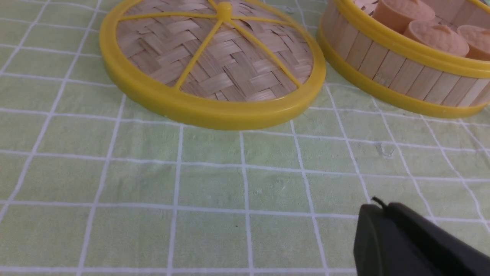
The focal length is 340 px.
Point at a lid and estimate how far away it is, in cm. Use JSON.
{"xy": [249, 66], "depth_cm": 30.3}
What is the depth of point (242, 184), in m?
0.25
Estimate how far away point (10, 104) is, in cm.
25.1
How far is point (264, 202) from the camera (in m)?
0.24
